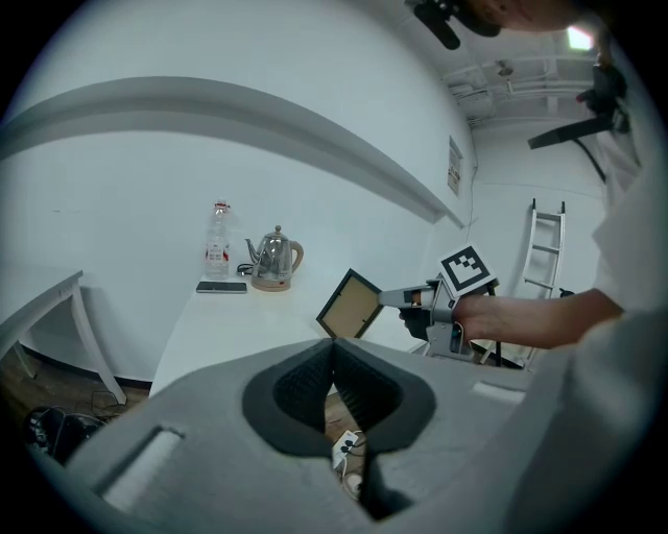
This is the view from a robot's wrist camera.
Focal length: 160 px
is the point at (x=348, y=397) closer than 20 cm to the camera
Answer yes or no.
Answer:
Yes
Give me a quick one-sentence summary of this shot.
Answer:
A fisheye gripper view of a white room where a person's arm with a second gripper device holds a dark-edged frame by a white table with a kettle, a bottle and a phone-like object on it.
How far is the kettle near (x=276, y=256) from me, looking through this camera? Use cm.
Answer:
56.4 cm
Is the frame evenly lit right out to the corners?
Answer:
No, the room is bright but the fisheye view goes black at the corners.
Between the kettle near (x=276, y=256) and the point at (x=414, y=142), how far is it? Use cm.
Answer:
110.6 cm
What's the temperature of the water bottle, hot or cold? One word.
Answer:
Unknown
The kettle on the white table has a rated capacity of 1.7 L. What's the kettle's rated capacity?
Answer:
1.7 L
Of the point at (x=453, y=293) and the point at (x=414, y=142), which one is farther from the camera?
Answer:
The point at (x=414, y=142)
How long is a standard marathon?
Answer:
A marathon is about 42.195 km long.
